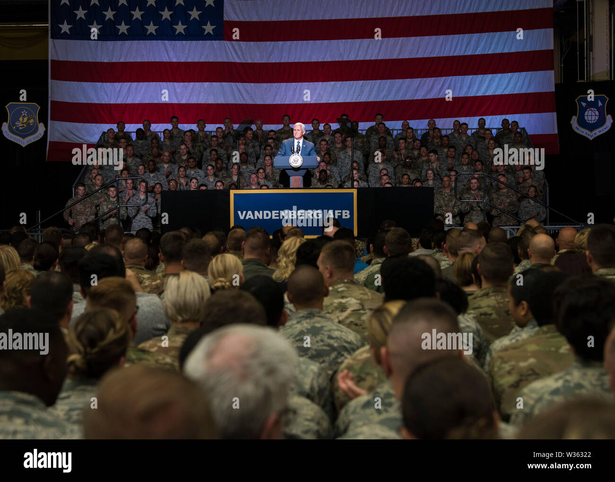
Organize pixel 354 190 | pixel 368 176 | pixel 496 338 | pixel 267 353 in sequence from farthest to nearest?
pixel 368 176 → pixel 354 190 → pixel 496 338 → pixel 267 353

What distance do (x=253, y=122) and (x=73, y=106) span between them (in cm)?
391

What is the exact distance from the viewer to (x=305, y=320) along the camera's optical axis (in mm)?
3361

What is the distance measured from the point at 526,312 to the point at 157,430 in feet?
8.51

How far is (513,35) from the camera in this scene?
14.6 meters

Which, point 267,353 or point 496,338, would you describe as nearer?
point 267,353

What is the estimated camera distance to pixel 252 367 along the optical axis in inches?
61.8

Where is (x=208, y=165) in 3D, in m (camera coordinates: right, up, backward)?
(-1.88, 1.44, -13.04)

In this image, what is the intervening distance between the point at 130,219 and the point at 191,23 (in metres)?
4.71

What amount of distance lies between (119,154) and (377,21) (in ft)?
20.2

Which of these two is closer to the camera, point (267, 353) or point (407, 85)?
point (267, 353)

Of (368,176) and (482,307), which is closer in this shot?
(482,307)

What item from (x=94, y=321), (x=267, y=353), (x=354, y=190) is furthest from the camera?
(x=354, y=190)

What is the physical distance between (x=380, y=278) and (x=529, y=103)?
35.5ft

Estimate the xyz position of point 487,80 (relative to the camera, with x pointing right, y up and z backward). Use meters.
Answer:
(3.86, 3.44, -14.69)

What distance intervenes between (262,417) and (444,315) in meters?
0.96

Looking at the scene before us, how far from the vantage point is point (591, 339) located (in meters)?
2.42

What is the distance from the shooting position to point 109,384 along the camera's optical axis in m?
1.30

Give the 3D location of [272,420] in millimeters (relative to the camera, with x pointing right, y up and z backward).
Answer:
(-79, -407, -1559)

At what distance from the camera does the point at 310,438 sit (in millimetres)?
2238

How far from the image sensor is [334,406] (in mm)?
2963

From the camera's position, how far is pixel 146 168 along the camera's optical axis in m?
13.6

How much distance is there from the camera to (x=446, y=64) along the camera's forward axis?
48.3 feet
